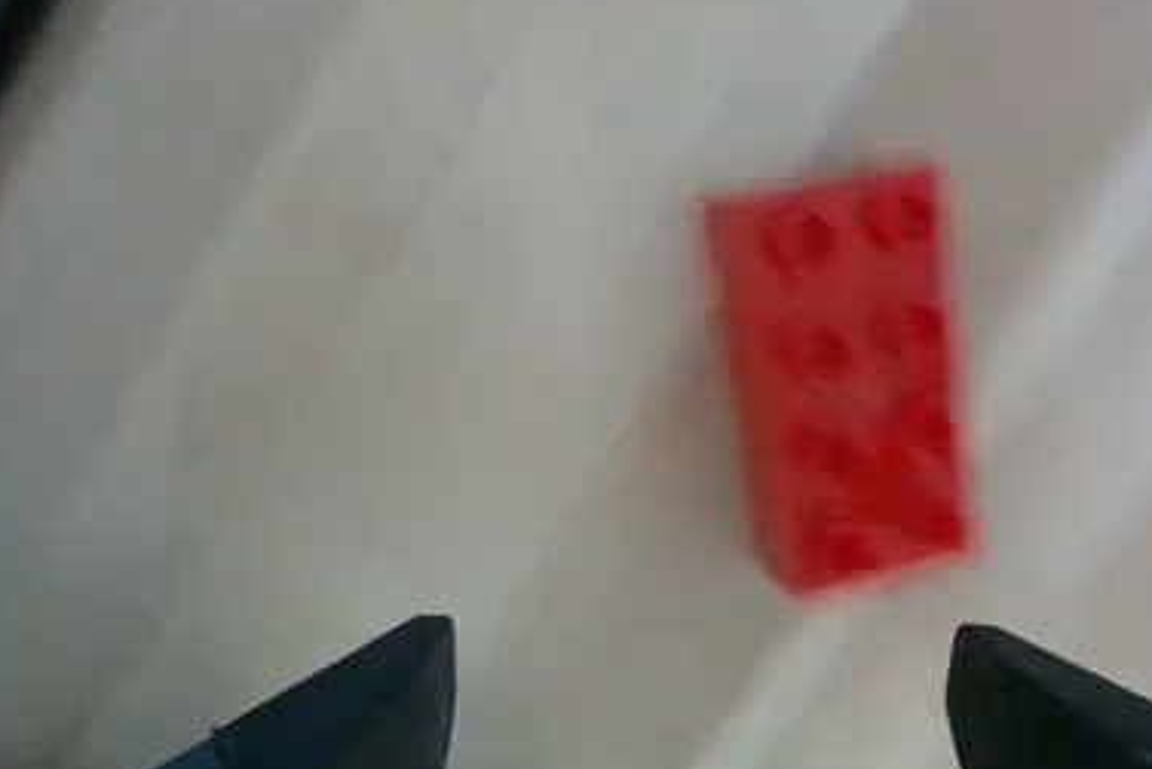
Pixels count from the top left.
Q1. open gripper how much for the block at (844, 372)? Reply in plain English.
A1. roughly 35 mm

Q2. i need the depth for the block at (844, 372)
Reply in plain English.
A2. The block at (844, 372) sits about 152 mm away.

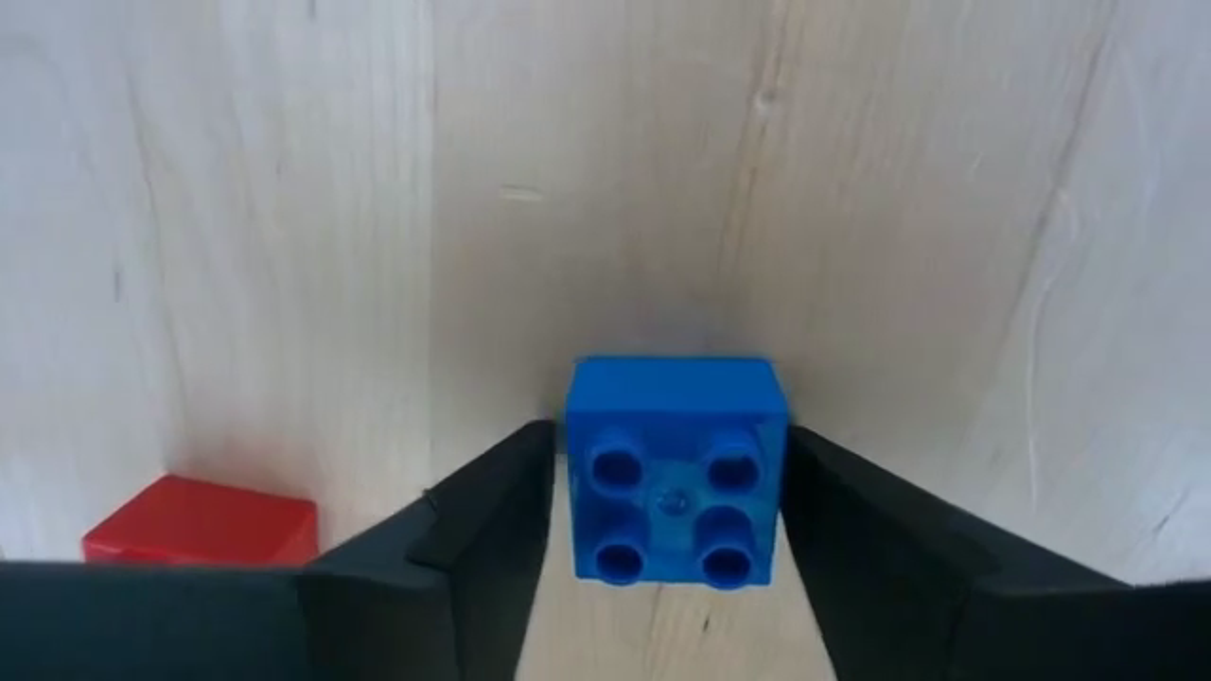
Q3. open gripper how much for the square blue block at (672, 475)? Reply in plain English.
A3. roughly 30 mm

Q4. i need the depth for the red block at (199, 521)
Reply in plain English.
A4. The red block at (199, 521) sits about 111 mm away.

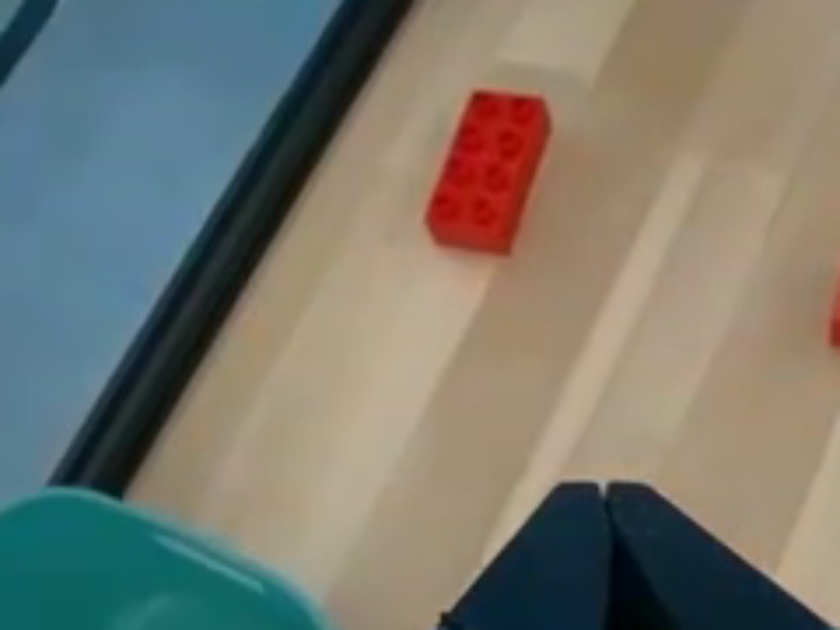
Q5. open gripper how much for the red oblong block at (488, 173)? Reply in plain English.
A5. roughly 37 mm

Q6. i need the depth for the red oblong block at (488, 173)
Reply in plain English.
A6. The red oblong block at (488, 173) sits about 450 mm away.

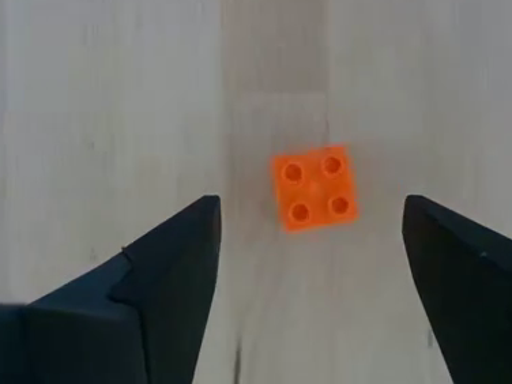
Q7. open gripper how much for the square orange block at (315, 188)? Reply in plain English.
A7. roughly 33 mm

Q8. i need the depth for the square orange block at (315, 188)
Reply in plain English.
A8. The square orange block at (315, 188) sits about 178 mm away.

